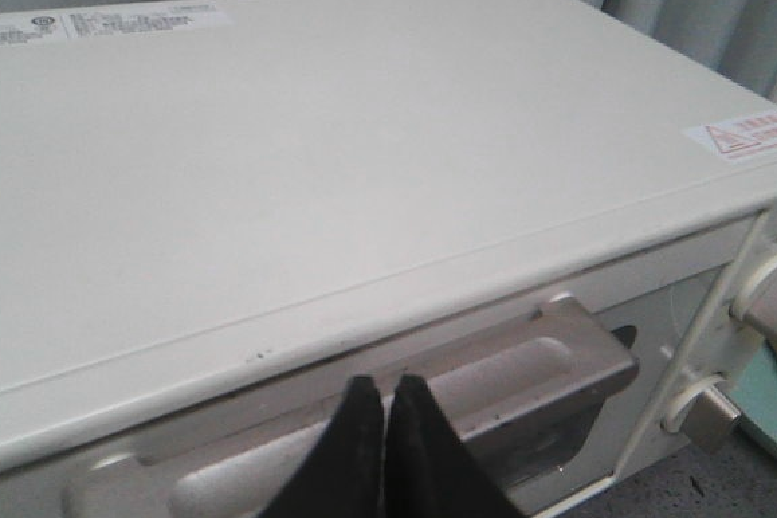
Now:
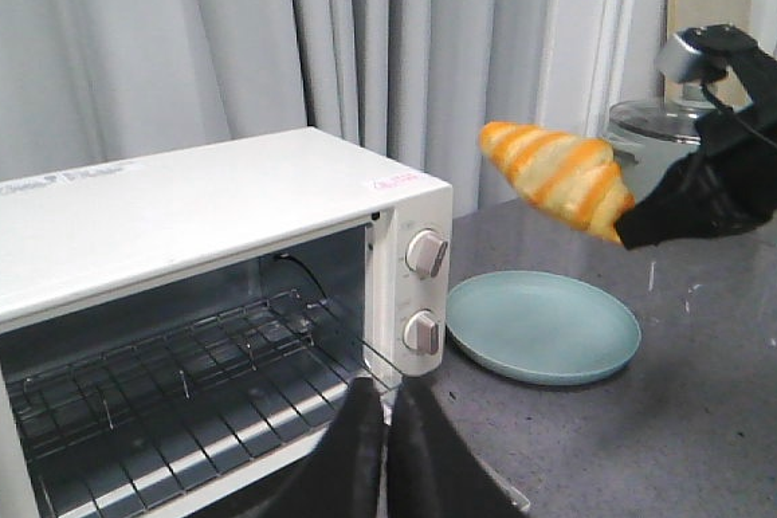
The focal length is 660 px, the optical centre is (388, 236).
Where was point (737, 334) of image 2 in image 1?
out of view
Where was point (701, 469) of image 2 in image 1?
out of view
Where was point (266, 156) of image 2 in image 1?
[464, 28]
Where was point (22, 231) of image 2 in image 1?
out of view
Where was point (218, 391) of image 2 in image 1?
hidden
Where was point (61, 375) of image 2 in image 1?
hidden
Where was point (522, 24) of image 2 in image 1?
out of view
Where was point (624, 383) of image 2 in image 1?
out of view
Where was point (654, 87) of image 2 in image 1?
out of view
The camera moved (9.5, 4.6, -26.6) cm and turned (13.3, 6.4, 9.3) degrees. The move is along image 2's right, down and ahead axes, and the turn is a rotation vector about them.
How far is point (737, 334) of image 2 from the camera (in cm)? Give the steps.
Match in image 1: out of view, so can't triangulate
Estimated depth ~ 70.7 cm
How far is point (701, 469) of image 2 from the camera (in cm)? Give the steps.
Match in image 1: out of view, so can't triangulate
Estimated depth ~ 53.1 cm
